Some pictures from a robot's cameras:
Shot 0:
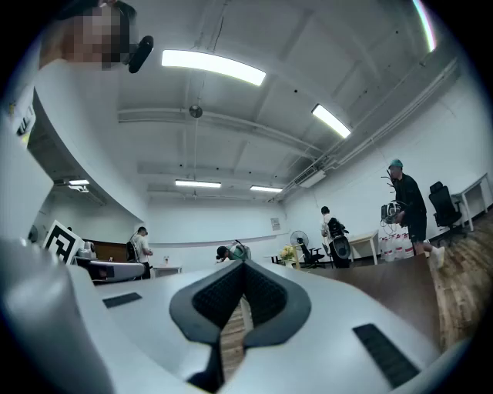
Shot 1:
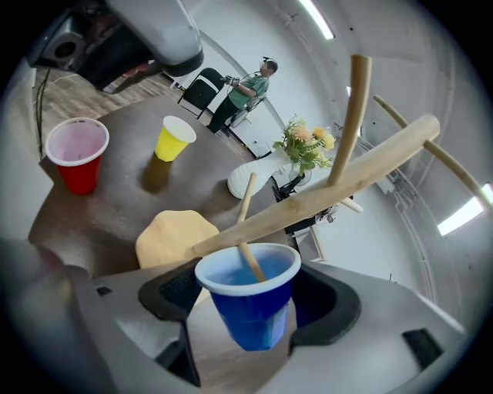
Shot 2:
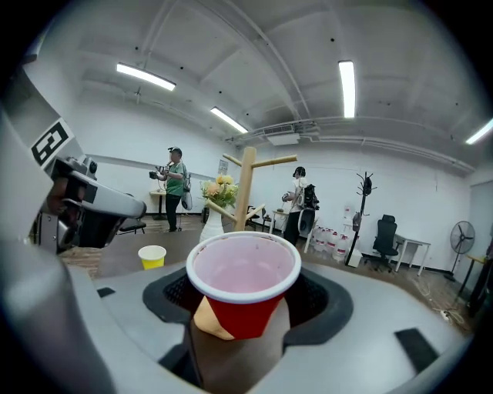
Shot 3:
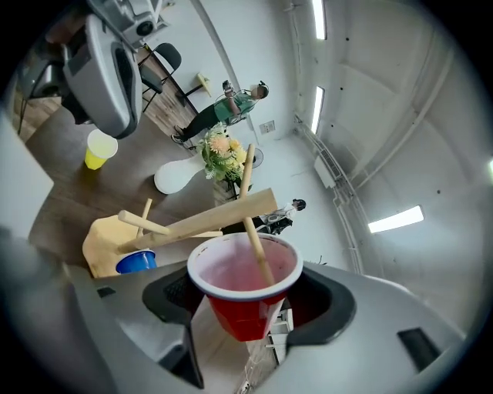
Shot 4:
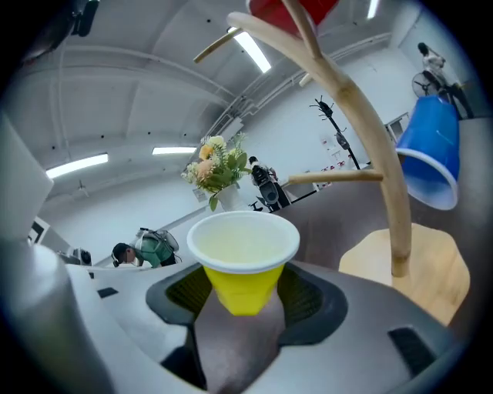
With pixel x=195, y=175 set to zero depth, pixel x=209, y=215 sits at 12.7 feet.
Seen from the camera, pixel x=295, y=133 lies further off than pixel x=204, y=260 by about 8.4 feet.
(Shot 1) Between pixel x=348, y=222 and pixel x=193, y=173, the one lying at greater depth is pixel x=348, y=222.
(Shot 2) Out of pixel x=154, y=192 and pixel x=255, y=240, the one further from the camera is pixel x=154, y=192.
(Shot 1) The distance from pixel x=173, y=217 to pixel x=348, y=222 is 11.4 feet.
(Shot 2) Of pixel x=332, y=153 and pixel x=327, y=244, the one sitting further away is pixel x=332, y=153.
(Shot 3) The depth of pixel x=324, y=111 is 7.2 feet.
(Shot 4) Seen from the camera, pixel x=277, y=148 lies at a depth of 9.8 feet.
